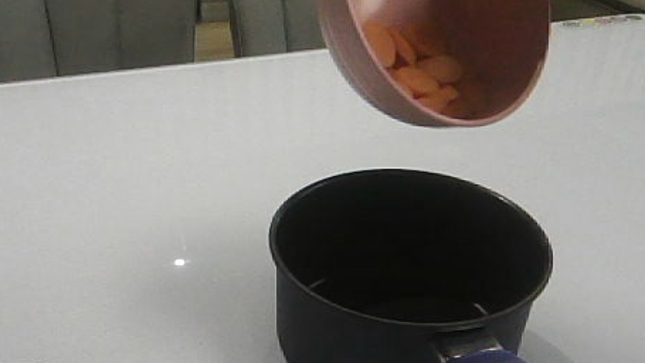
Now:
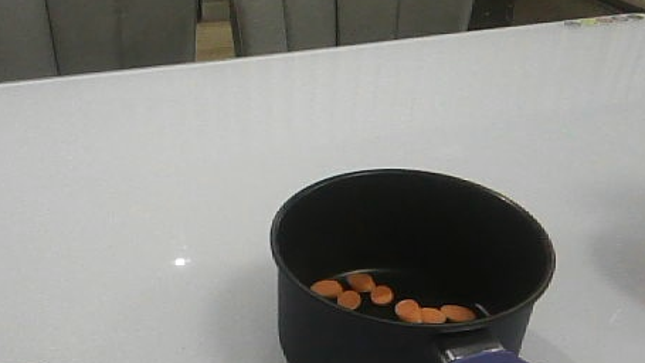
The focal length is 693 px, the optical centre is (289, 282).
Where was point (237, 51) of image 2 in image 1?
[236, 52]
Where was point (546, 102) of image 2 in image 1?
[545, 103]
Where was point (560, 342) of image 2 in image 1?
[559, 341]
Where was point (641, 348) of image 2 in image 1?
[639, 347]
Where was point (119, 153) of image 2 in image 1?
[119, 154]
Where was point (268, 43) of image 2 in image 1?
[267, 43]
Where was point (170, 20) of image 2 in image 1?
[170, 21]
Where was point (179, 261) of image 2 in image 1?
[178, 261]
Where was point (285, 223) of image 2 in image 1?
[284, 223]
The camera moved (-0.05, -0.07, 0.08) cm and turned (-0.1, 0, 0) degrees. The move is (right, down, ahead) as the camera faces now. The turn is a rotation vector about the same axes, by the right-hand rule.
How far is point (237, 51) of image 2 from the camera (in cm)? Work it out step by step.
Same point in image 1: (236, 52)
Lens distortion: small
With the camera's turn undone = (236, 52) rotated by (0.1, 0, 0) degrees = (236, 51)
Disparity in x = 236 - 237 = -1 px, too small to triangulate
Estimated depth ≈ 122.4 cm
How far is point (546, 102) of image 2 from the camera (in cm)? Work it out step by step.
Same point in image 1: (545, 103)
Lens distortion: small
With the camera's turn undone = (545, 103) rotated by (0.1, 0, 0) degrees = (545, 102)
Disparity in x = 545 - 546 = -1 px, too small to triangulate
Estimated depth ≈ 79.1 cm
